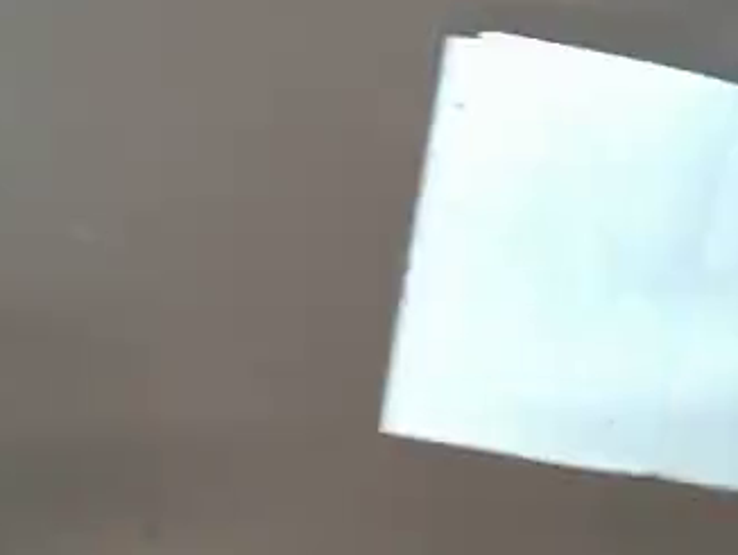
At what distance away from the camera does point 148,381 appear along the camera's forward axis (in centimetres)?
46.8

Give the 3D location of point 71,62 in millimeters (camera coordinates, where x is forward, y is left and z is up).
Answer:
(448, 149, 108)

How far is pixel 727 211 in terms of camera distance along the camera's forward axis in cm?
45.1

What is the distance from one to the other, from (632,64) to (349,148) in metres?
0.148

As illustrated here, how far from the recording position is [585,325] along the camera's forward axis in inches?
18.09

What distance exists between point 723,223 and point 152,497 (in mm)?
336

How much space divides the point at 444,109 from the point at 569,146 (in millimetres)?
66

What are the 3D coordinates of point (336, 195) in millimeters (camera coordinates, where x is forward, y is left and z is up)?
(454, 17, 41)

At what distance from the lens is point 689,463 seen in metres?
0.469

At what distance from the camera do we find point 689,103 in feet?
1.458

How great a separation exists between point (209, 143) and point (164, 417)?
0.147 meters

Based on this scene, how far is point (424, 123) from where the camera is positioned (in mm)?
449

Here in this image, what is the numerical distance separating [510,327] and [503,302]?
1.4cm

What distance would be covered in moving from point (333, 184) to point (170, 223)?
87 millimetres

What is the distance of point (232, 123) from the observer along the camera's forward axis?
451 mm

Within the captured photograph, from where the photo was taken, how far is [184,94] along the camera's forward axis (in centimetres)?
44.9

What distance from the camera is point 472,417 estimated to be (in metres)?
0.467

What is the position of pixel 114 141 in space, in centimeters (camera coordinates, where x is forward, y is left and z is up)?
(45.2, 12.9, 6.9)
